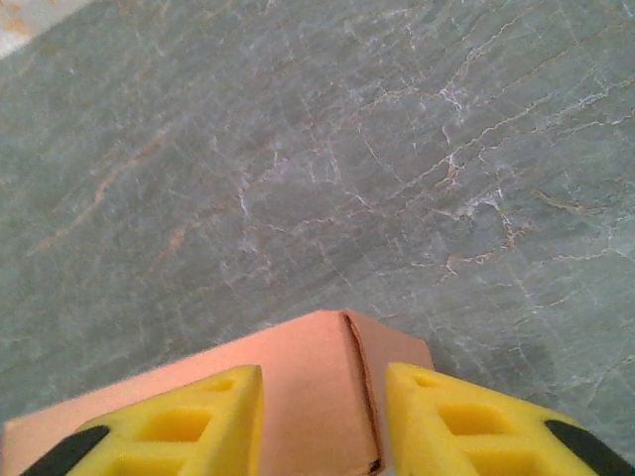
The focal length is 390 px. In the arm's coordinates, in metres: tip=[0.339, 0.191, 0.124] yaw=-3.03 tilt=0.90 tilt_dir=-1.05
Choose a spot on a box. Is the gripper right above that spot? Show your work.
Box: at (308, 357)
Spot straight below the gripper: (334, 380)
Gap right in the picture ~ -0.008 m
Gap up in the picture ~ 0.006 m
Picture right, in the arm's axes = (cos(yaw), sin(yaw)) = (cos(-3.03), sin(-3.03)) = (-0.994, -0.111)
Picture up, in the arm's axes = (-sin(yaw), cos(yaw)) = (0.111, -0.994)
Move = gap right * picture right + gap up * picture up = -0.008 * (-0.994, -0.111) + 0.006 * (0.111, -0.994) = (0.009, -0.005) m
Goal = tip + move = (0.339, 0.191) + (0.009, -0.005) = (0.348, 0.186) m
Length of the move = sqrt(0.009**2 + (-0.005)**2) = 0.010 m
Lined up (within 0.02 m)? 0.010 < 0.02, so yes
